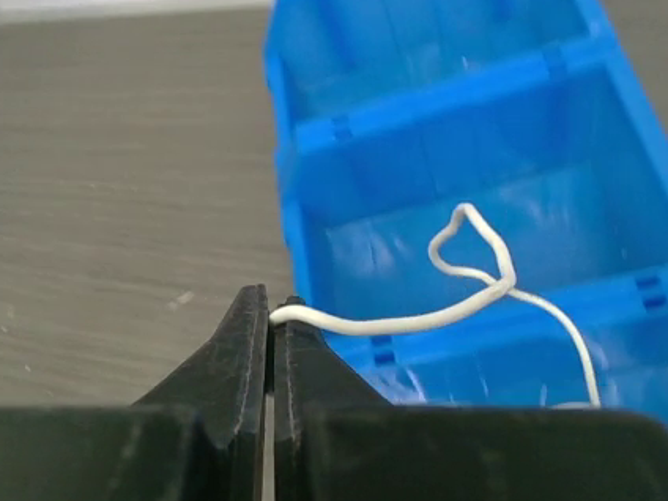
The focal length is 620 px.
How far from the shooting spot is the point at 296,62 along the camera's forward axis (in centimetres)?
53.4

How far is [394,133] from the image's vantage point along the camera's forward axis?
1.320 feet

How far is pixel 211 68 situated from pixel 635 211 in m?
0.420

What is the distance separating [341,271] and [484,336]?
6.91 inches

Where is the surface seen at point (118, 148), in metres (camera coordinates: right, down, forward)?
(-0.220, -0.104, 0.611)

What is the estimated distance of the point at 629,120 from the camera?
35.5 centimetres

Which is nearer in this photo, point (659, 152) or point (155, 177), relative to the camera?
point (659, 152)

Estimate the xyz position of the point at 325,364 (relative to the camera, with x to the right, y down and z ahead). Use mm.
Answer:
(-2, 18, 99)

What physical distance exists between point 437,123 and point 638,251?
0.480 feet

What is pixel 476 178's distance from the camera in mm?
461

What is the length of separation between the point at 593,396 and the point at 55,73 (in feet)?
2.112

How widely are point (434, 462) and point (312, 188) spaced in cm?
41.3

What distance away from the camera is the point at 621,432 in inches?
1.41

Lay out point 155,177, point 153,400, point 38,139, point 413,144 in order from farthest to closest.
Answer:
point 38,139
point 155,177
point 413,144
point 153,400

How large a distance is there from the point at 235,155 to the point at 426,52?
0.631 ft

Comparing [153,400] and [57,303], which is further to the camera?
[57,303]

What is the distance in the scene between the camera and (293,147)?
1.360ft

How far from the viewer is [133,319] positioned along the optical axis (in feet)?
1.714

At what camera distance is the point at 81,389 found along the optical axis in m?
0.508

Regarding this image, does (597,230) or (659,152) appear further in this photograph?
(597,230)

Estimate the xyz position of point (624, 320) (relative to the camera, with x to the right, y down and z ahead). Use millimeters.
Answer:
(140, 34, 311)

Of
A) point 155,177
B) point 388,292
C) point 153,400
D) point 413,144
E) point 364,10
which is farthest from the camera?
point 155,177

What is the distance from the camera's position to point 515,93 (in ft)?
1.263
